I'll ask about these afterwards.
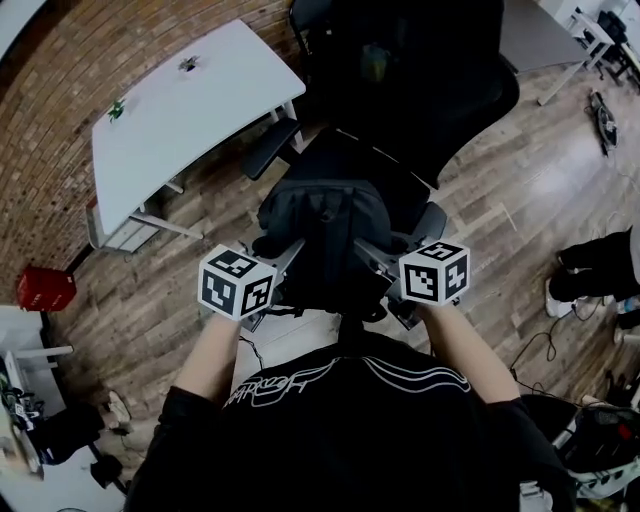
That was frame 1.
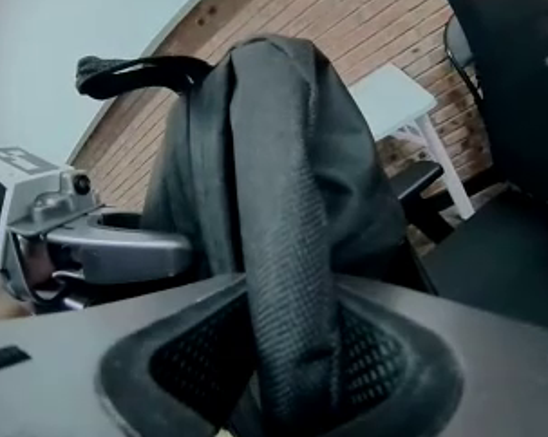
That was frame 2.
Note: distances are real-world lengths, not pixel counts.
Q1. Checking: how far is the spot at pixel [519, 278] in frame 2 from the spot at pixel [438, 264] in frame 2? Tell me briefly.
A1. Roughly 17.1 centimeters in a straight line.

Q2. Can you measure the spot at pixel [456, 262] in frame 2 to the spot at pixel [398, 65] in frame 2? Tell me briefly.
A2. Estimated: 76.0 centimeters.

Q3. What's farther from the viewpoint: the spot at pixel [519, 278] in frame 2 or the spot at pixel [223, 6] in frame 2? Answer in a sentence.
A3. That would be the spot at pixel [223, 6] in frame 2.

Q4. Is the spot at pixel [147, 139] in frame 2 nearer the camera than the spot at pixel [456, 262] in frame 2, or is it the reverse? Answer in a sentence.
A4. It looks like the spot at pixel [456, 262] in frame 2 is nearer.

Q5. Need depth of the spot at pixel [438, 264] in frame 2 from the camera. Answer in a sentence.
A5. Its depth is about 55.0 centimeters.

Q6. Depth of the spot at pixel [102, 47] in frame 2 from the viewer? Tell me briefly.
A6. Close to 102.6 centimeters.

